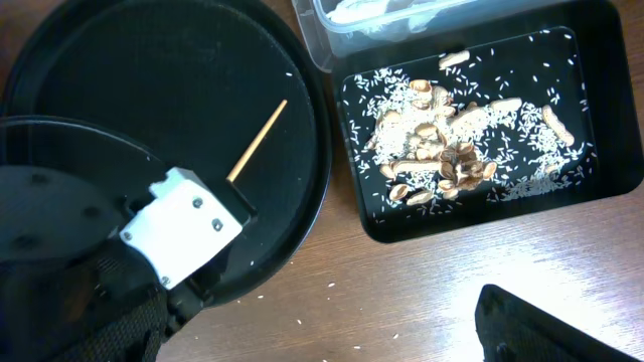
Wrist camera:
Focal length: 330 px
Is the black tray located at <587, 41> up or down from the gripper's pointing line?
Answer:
Up.
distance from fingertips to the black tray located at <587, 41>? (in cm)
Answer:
40.0 centimeters.
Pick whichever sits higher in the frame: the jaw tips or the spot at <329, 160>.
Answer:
The spot at <329, 160>.
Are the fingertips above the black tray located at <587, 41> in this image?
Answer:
No.
